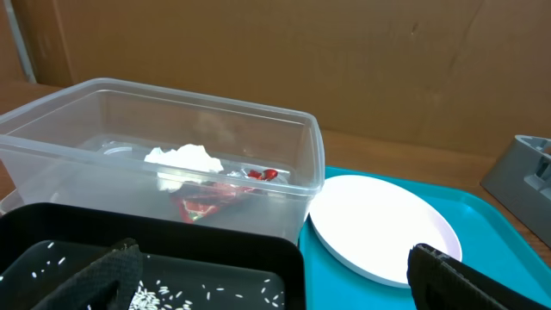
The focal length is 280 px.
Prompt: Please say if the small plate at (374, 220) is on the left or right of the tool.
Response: right

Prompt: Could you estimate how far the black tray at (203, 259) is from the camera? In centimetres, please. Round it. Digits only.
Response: 28

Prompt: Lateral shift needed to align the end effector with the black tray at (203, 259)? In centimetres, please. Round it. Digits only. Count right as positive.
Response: -7

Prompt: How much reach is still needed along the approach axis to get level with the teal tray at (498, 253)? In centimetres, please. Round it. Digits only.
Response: 19

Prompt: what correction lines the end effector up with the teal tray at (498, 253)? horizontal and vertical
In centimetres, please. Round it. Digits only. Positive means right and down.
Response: +29, +20

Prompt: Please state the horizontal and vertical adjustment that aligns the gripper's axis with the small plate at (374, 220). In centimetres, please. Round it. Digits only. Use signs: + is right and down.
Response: +13, +17

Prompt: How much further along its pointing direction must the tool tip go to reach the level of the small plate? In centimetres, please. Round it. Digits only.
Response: 22

